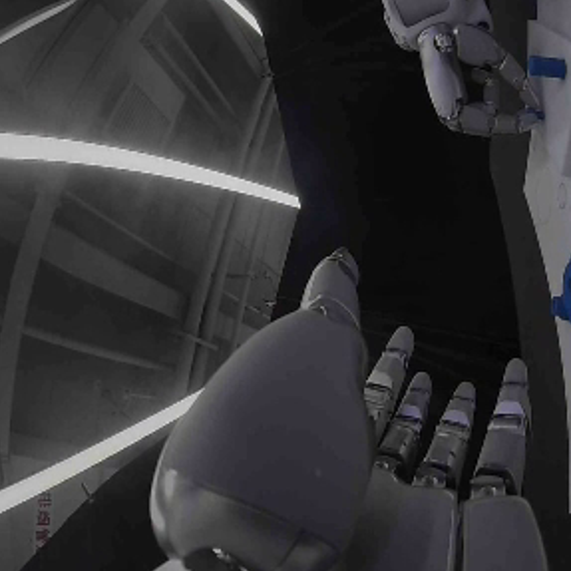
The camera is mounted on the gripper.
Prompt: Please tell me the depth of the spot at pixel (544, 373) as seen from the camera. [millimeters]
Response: Roughly 214 millimeters

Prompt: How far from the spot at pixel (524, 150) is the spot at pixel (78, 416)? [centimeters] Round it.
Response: Roughly 294 centimeters

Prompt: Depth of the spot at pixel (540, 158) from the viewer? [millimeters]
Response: Roughly 228 millimeters

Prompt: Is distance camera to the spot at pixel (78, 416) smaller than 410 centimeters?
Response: Yes

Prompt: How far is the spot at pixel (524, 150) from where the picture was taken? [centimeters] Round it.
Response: Roughly 29 centimeters

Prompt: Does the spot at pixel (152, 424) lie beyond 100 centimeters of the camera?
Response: Yes

